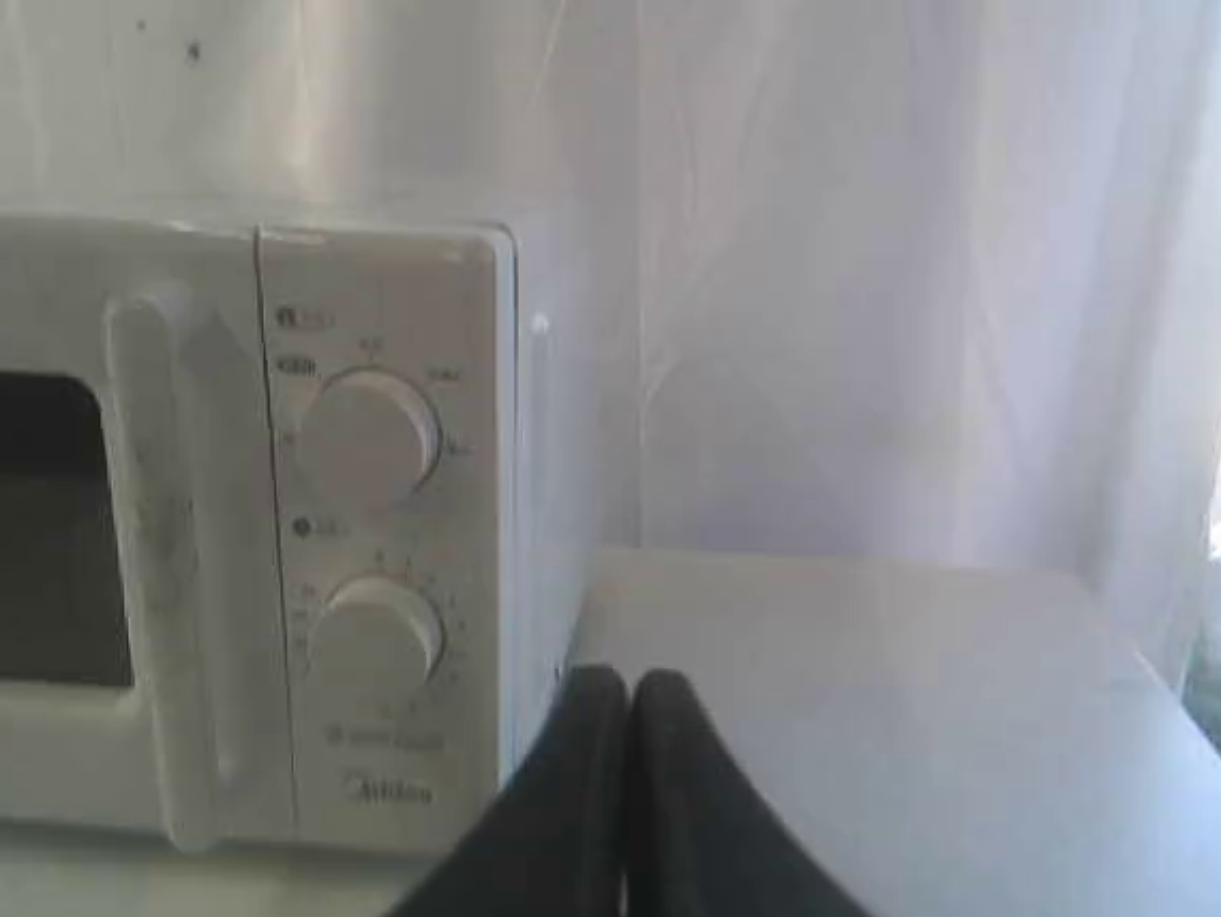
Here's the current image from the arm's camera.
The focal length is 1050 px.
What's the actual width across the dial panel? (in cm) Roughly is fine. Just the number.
8
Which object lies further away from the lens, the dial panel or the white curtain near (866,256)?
white curtain
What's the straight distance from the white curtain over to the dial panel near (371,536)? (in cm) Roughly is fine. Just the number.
43
